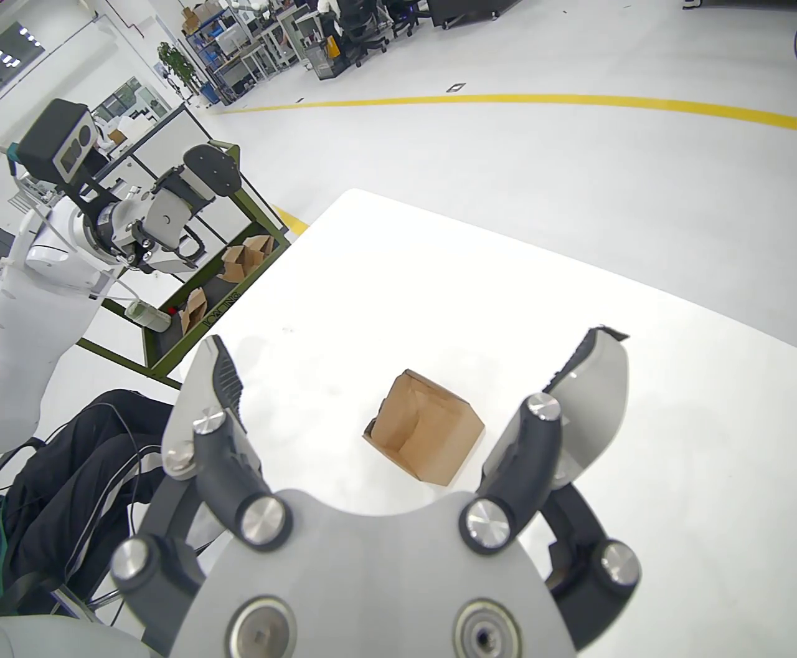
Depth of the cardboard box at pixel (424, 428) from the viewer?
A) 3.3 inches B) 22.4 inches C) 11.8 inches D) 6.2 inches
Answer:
C
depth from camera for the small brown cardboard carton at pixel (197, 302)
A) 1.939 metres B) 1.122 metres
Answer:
B
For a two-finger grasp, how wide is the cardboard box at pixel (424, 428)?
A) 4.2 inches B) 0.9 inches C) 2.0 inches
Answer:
A
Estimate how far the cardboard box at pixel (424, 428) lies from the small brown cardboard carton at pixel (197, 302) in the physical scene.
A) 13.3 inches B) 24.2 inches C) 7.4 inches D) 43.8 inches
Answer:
D
